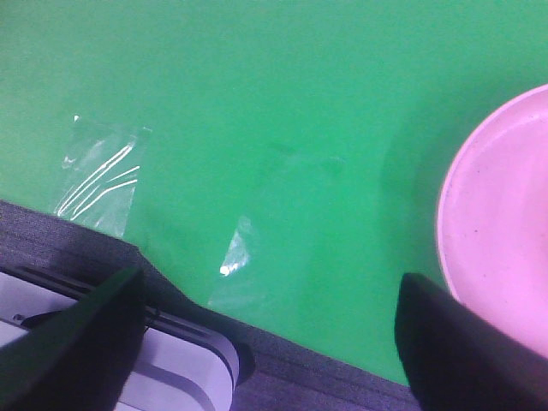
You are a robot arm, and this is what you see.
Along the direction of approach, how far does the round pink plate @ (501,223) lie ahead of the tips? 15.1 centimeters
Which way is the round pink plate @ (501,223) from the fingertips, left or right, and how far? 15.1 centimeters to the right
